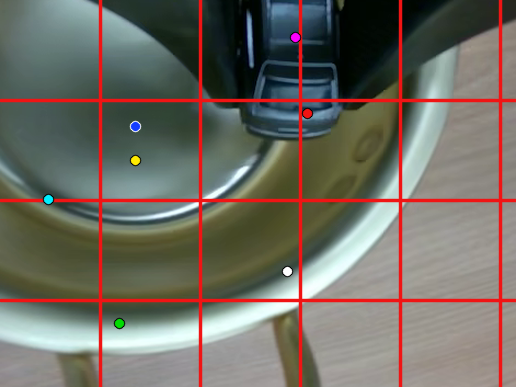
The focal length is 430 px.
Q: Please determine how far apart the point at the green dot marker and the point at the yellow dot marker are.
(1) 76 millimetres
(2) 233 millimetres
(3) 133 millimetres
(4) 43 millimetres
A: (1)
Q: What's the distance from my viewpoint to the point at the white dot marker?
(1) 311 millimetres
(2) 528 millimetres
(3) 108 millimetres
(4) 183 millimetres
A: (3)
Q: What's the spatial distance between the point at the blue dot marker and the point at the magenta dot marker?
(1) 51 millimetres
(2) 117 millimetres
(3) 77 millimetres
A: (3)
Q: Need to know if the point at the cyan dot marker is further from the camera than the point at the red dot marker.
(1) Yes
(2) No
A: (1)
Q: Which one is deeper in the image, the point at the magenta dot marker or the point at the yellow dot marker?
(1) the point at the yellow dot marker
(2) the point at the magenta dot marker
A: (1)
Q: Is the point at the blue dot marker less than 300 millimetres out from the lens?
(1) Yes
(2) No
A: (1)
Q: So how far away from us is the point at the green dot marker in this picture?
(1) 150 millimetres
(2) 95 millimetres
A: (2)
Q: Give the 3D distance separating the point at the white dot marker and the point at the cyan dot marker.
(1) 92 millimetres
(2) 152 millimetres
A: (1)
